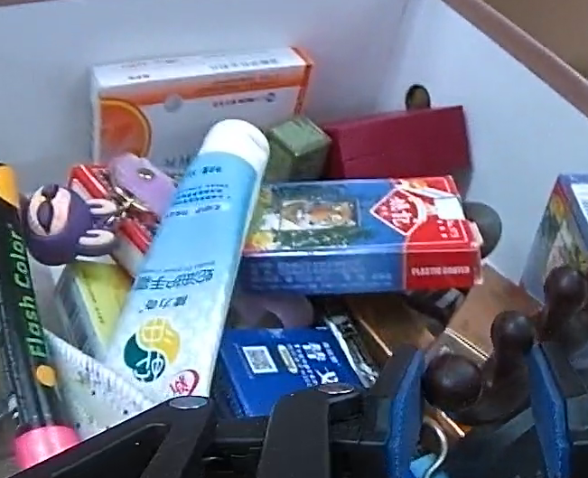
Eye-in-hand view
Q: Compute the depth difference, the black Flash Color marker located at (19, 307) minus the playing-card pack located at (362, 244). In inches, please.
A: -2.0 inches
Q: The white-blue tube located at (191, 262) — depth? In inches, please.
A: 8.9 inches
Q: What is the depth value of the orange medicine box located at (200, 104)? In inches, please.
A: 12.8 inches
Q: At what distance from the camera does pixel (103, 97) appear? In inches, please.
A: 11.6 inches
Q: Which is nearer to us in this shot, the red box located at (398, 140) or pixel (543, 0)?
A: The red box located at (398, 140)
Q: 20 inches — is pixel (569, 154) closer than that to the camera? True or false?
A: True
